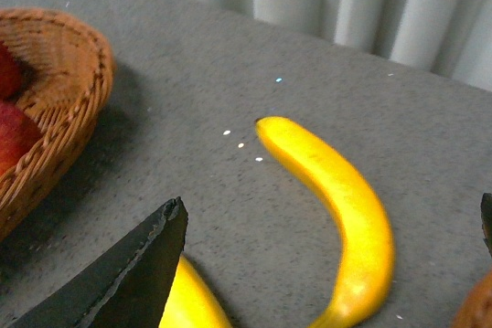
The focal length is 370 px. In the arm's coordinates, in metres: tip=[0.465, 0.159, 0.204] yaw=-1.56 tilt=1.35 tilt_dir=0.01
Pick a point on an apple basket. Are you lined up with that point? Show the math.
Apple basket: at (66, 59)
Going straight down, the gripper lands: below the image
Error right in the image: about -0.252 m
Error up in the image: about 0.277 m
Image right, in the arm's axes = (cos(yaw), sin(yaw)) = (cos(-1.56), sin(-1.56)) = (0.011, -1.000)
Image up, in the arm's axes = (-sin(yaw), cos(yaw)) = (1.000, 0.011)
Move = error right * image right + error up * image up = -0.252 * (0.011, -1.000) + 0.277 * (1.000, 0.011) = (0.274, 0.255) m
Goal = tip + move = (0.465, 0.159) + (0.274, 0.255) = (0.739, 0.414) m
Length of the move = sqrt(0.274^2 + 0.255^2) = 0.374 m
Lined up (within 0.02 m)? 0.374 >= 0.02, so no
